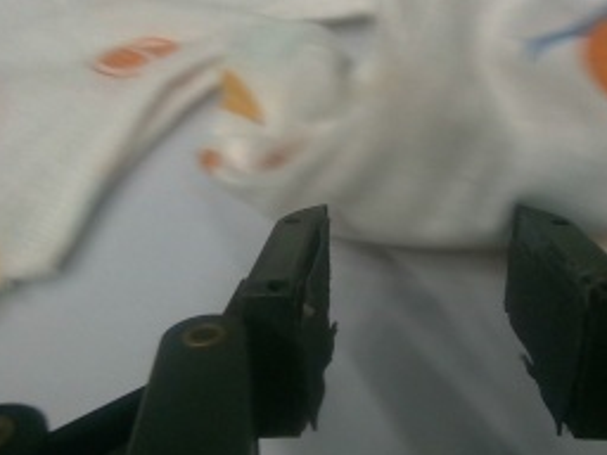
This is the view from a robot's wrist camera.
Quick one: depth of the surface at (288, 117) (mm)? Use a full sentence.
The depth of the surface at (288, 117) is 118 millimetres.
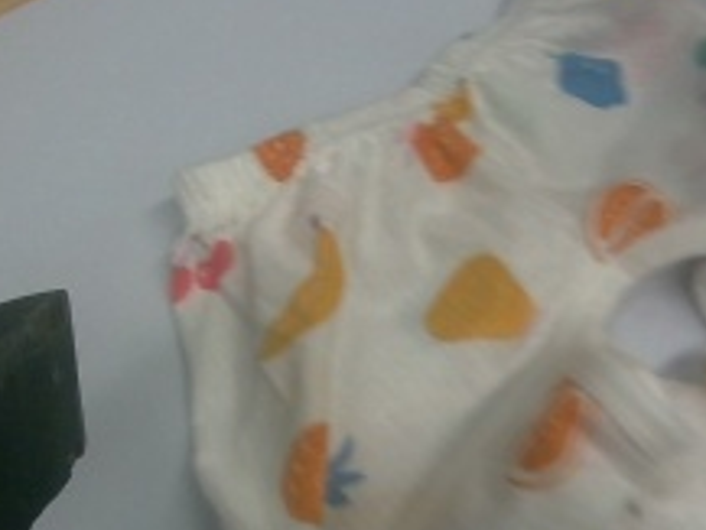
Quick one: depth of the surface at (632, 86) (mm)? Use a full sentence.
The depth of the surface at (632, 86) is 246 millimetres.
